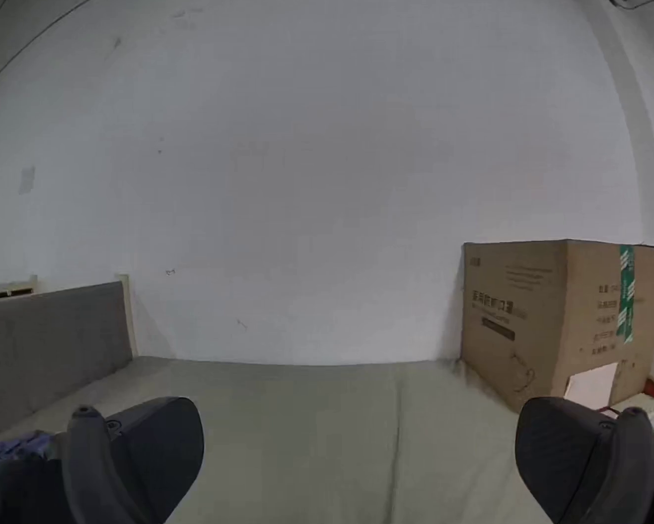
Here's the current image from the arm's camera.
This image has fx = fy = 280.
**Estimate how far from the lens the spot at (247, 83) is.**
109.3cm

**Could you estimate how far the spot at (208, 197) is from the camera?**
112.0cm

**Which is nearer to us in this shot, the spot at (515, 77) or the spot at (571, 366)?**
the spot at (571, 366)

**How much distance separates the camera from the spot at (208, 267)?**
113.0cm

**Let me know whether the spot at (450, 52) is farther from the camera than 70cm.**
yep

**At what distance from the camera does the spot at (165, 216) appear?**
113.1cm

